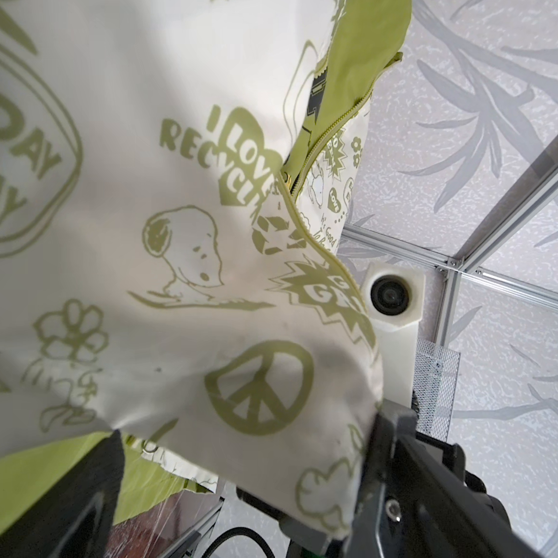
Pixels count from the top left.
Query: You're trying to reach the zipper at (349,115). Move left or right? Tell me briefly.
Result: Right, as far as I can tell.
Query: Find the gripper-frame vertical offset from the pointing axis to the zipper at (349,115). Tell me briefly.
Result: 6.8 cm up relative to the gripper axis.
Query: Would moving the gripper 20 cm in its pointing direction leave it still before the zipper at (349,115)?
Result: yep
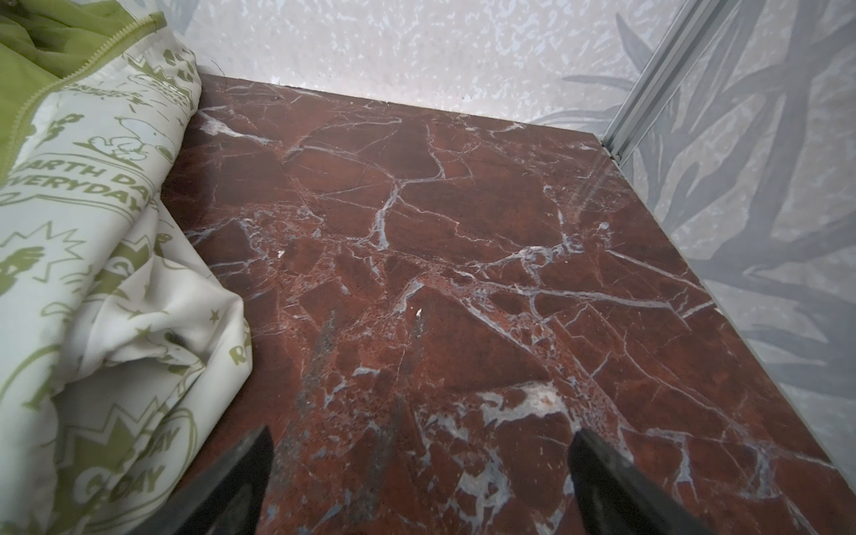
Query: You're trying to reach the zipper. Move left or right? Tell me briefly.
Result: Left, as far as I can tell.
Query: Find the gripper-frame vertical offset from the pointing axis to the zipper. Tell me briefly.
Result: 14.8 cm up relative to the gripper axis.
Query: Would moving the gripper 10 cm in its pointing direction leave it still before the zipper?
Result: yep
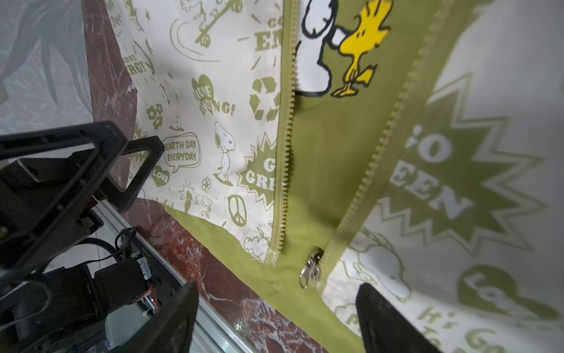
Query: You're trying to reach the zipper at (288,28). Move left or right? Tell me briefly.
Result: Right, as far as I can tell.
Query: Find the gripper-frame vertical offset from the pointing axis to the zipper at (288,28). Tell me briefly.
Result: 11.1 cm up relative to the gripper axis.
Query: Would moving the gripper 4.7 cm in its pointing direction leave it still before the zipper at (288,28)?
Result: yep
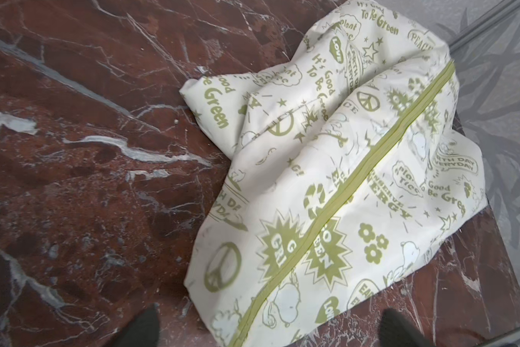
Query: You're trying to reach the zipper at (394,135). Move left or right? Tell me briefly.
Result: Right, as far as I can tell.
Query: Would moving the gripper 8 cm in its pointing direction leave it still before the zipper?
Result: yep
